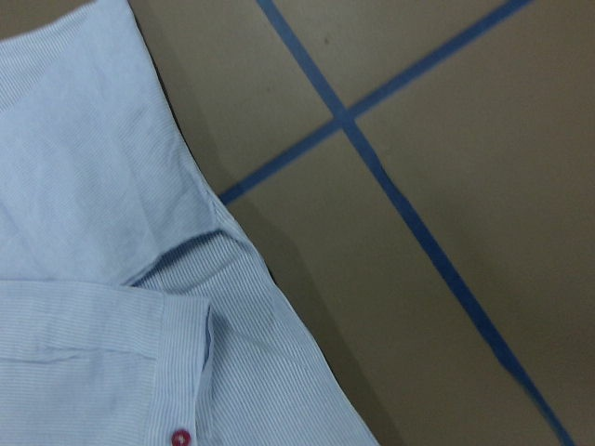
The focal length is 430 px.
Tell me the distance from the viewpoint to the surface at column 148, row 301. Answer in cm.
approximately 31.3 cm
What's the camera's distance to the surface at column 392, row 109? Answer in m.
approximately 0.295 m
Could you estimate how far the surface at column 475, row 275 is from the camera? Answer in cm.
approximately 27.2 cm
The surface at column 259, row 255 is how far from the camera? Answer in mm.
approximately 291 mm
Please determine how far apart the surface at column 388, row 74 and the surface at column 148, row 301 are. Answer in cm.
approximately 23.5 cm
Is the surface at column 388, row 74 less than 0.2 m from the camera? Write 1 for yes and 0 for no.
0
